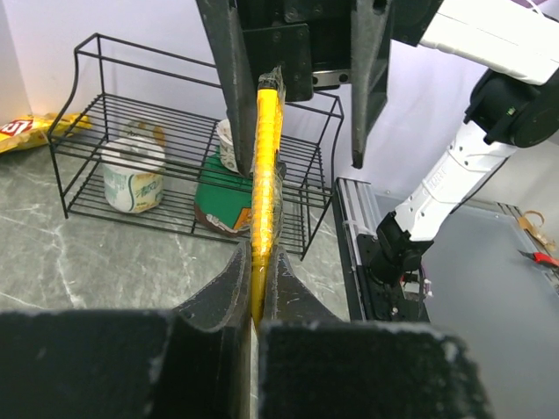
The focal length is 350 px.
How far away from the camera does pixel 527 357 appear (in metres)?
0.63

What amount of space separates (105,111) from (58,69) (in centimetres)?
11.8

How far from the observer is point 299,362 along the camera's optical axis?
0.03m

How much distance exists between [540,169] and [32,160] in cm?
123.2

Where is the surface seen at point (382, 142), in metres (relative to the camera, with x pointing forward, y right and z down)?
(0.814, 0.244, -0.158)

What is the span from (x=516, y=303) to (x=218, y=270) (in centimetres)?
63.3

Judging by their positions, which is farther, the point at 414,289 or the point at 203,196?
the point at 414,289

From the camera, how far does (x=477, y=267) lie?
2.551 ft

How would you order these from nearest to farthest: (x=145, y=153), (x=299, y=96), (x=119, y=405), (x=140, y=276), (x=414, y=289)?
1. (x=119, y=405)
2. (x=299, y=96)
3. (x=140, y=276)
4. (x=145, y=153)
5. (x=414, y=289)

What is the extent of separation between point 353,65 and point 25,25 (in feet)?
2.39

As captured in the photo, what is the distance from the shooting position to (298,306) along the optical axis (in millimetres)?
82

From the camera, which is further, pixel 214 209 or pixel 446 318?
pixel 446 318

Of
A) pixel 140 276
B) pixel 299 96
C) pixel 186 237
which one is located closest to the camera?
pixel 299 96

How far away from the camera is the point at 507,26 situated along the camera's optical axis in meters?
0.32

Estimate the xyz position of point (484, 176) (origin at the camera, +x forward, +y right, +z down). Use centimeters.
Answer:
(96.1, 57.7, -9.2)

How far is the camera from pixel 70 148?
704 mm

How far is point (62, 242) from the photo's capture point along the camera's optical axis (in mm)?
552

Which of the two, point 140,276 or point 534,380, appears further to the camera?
point 534,380

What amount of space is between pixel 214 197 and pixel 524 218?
2.933ft

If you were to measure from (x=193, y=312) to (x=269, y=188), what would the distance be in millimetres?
80

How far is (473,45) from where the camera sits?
32.3 centimetres

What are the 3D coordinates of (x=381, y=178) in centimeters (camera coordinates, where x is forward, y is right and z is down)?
(89.0, 26.5, -8.0)

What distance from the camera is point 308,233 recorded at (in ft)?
2.31
